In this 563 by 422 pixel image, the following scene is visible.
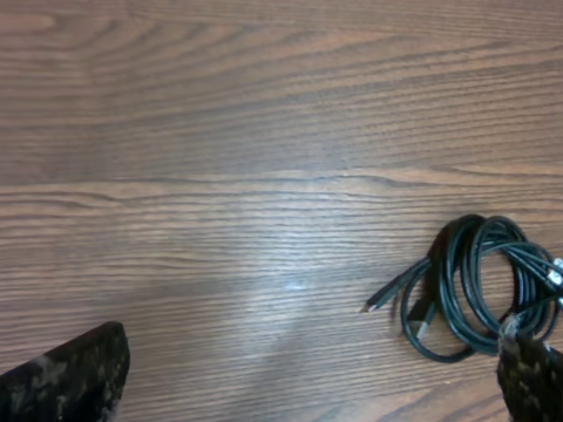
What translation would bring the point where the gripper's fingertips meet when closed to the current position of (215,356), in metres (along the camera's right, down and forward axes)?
(-0.050, 0.060, 0.154)

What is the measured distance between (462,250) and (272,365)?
0.505 feet

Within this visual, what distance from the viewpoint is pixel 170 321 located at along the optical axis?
0.820ft

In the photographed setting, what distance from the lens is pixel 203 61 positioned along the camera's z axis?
0.291m

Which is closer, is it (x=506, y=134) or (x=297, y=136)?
(x=297, y=136)

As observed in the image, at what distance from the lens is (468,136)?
1.010ft

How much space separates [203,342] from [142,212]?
0.309 feet

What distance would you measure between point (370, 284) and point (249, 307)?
0.286 feet

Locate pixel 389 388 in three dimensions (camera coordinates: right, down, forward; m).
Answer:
(0.076, 0.124, 0.257)

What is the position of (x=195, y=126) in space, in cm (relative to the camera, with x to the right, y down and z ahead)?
(-6.1, -6.1, 28.0)

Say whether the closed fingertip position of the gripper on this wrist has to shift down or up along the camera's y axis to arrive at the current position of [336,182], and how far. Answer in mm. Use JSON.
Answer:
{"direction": "up", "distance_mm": 55}

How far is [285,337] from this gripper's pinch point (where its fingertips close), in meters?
0.169

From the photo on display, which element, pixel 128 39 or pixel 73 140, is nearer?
pixel 73 140

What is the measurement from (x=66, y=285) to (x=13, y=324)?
0.111 ft

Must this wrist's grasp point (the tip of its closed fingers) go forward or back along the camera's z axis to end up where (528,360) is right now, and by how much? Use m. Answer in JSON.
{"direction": "back", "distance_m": 0.017}

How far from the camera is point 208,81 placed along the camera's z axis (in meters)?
0.288

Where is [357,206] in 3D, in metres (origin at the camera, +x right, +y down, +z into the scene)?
(0.057, -0.003, 0.282)

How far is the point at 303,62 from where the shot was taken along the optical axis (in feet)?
0.990

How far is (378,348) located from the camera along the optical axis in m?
0.262

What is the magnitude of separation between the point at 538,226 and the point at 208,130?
27.8 centimetres

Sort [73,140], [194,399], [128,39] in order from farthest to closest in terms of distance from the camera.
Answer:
[128,39] → [73,140] → [194,399]

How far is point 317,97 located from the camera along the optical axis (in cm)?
29.7

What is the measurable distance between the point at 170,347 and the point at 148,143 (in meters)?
0.137

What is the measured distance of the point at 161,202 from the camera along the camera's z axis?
10.44 inches

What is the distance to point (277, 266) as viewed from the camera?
265 millimetres

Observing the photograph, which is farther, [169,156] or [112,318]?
[169,156]

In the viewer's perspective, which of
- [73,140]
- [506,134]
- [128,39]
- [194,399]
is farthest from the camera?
[506,134]
